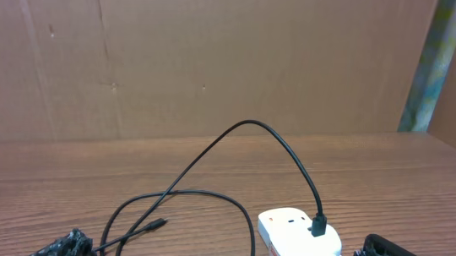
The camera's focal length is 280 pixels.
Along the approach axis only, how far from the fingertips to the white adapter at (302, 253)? Approximately 12.5 centimeters.
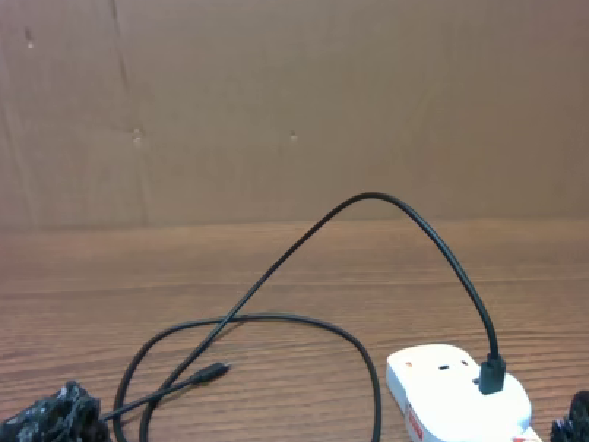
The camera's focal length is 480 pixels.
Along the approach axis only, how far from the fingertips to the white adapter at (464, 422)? Approximately 12.5 centimeters.
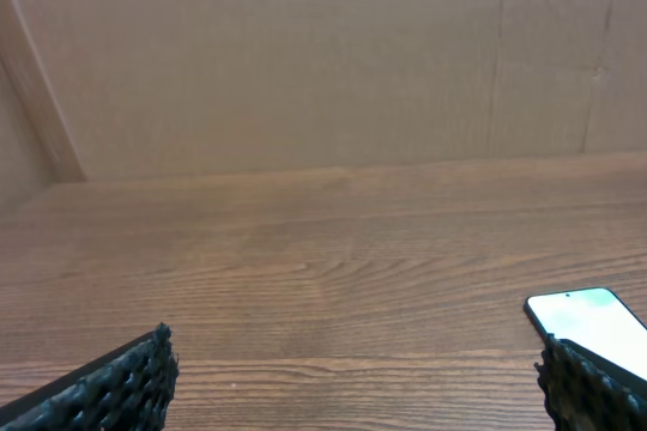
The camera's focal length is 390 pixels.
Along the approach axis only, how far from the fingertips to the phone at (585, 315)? Approximately 17.3 centimeters.
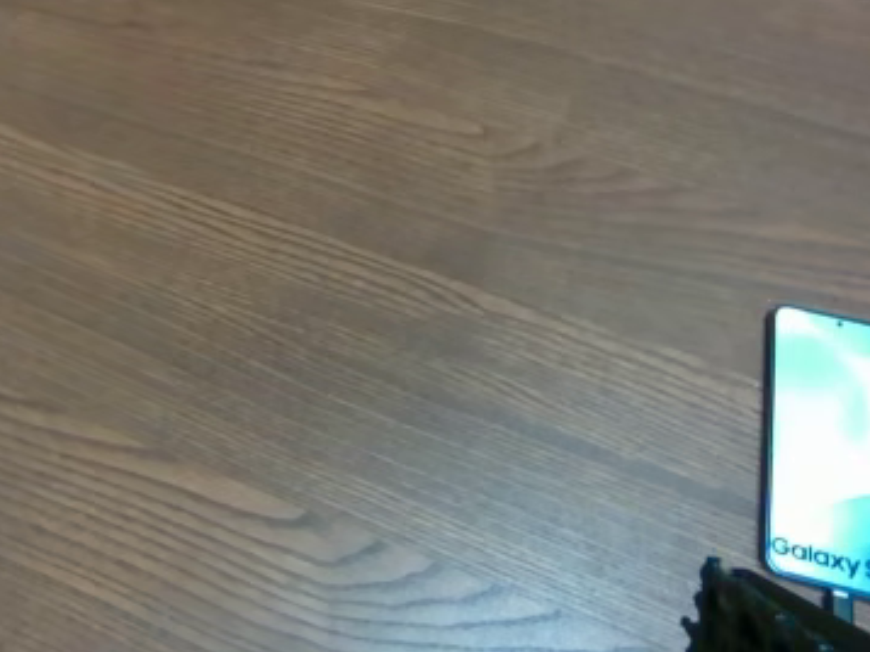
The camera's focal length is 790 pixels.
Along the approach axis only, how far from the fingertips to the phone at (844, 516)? Approximately 24.9 centimeters.
